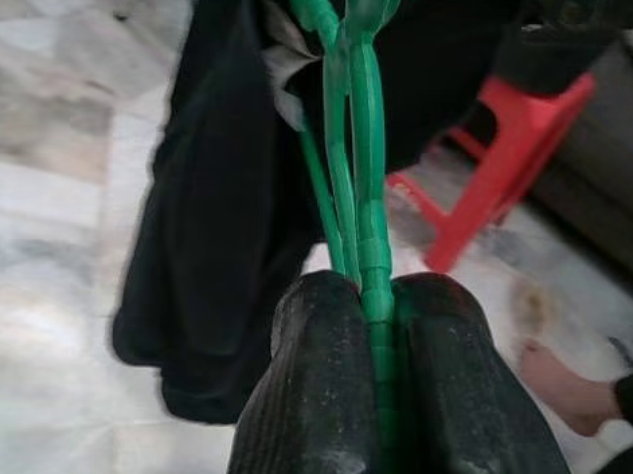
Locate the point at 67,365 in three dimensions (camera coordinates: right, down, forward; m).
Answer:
(-0.402, 0.209, 0.881)

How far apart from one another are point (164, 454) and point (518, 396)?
88.8cm

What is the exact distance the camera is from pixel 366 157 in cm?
9.5

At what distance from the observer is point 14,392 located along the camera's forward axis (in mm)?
833

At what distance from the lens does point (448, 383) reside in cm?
6.1

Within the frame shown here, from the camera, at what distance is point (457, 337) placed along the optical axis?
0.067m

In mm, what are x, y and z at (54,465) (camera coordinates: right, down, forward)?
(-383, 335, 789)

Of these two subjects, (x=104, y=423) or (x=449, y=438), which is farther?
(x=104, y=423)

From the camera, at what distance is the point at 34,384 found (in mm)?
848

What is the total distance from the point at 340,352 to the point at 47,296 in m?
0.994

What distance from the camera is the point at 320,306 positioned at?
74 mm

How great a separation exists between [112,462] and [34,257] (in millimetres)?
397

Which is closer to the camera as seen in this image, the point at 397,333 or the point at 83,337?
the point at 397,333

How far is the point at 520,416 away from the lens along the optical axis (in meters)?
0.059

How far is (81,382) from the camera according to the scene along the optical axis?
2.859 feet

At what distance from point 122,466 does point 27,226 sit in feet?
1.575

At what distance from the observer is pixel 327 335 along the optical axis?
0.068 meters

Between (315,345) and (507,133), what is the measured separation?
106.9 centimetres

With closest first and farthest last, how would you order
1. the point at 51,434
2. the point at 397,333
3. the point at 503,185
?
the point at 397,333, the point at 51,434, the point at 503,185

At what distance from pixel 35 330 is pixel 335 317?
959mm

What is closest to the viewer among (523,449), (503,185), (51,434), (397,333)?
(523,449)

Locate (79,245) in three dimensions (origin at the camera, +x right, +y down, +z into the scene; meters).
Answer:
(-0.438, 0.015, 1.020)

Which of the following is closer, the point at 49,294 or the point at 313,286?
the point at 313,286
